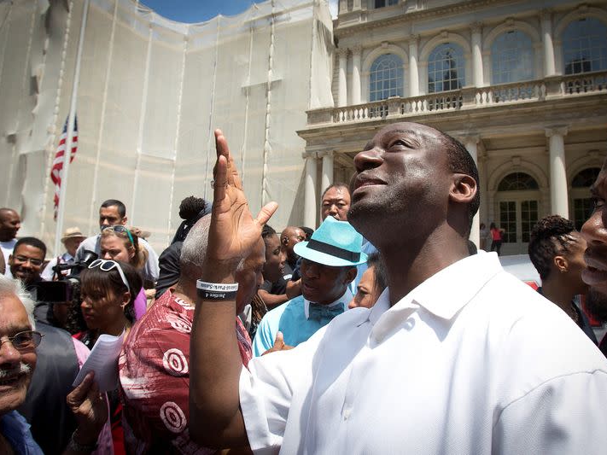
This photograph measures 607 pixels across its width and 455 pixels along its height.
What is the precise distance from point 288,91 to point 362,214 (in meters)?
16.8

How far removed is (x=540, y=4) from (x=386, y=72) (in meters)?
6.36

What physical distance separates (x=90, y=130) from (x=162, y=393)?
1695 centimetres

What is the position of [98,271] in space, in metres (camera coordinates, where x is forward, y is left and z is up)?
(2.97, 1.43, -0.31)

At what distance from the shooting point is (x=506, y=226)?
16718 millimetres

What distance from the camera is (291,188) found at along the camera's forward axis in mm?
16983

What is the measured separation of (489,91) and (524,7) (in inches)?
198

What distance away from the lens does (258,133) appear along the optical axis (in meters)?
17.5

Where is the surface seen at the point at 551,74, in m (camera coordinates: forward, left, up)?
(15.50, -9.27, 5.70)

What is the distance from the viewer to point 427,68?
1811 centimetres

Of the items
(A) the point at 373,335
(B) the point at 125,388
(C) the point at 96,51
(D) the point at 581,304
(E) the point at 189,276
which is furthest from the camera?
(C) the point at 96,51

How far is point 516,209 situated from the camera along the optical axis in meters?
16.8

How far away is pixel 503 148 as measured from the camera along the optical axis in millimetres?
16536

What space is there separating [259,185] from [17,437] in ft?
51.3

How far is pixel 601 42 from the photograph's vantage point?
15.8 metres

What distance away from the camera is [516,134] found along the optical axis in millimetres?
14066

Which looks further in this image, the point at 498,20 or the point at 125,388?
the point at 498,20

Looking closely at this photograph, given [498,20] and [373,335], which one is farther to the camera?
[498,20]

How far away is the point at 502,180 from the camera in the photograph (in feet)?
56.3

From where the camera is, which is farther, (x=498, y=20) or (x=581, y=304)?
(x=498, y=20)

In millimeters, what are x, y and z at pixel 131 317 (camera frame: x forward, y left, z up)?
(3086, 1252, -652)

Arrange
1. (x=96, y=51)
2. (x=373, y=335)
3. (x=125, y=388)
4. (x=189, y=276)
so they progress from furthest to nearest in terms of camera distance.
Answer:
(x=96, y=51), (x=189, y=276), (x=125, y=388), (x=373, y=335)

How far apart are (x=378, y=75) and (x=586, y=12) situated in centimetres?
819
